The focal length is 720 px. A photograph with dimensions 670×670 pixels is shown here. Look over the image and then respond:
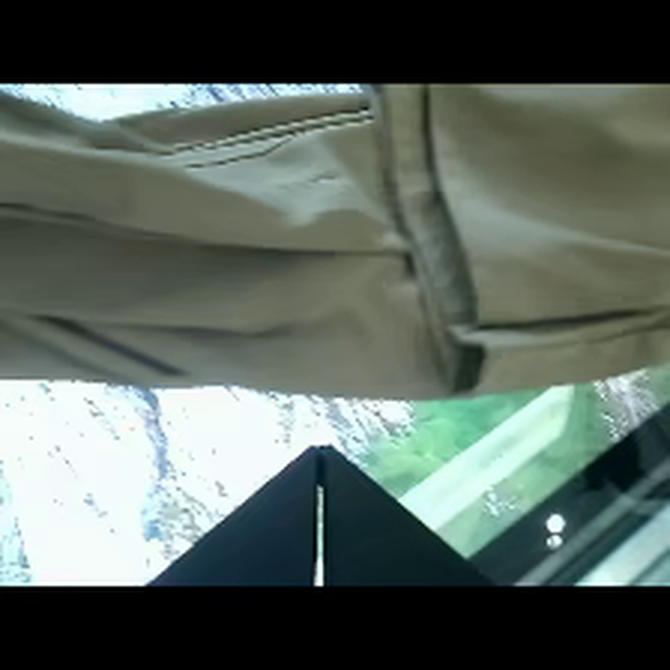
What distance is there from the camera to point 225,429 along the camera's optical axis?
414mm

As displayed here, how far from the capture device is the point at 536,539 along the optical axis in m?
0.48

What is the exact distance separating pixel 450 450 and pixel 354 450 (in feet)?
0.22

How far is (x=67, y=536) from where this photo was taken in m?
0.39

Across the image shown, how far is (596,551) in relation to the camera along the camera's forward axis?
49.0 centimetres

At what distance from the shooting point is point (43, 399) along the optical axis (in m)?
0.38

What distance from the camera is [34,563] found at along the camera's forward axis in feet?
1.25

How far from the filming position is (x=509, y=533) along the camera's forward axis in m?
0.47

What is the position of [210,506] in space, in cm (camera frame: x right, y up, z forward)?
(-5.8, -9.1, 41.0)

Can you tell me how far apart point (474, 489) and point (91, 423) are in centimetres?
24.1

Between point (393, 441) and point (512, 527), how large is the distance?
10.5 cm

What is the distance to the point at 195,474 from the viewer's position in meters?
0.41

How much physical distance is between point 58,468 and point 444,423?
233mm

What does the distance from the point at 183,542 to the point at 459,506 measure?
17.5 cm

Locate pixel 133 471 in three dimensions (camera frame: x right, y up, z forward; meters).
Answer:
(-0.099, -0.069, 0.398)

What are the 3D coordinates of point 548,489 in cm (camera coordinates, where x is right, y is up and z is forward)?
(15.8, -9.5, 48.2)

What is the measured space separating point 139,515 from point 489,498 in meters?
0.22

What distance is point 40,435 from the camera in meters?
0.38
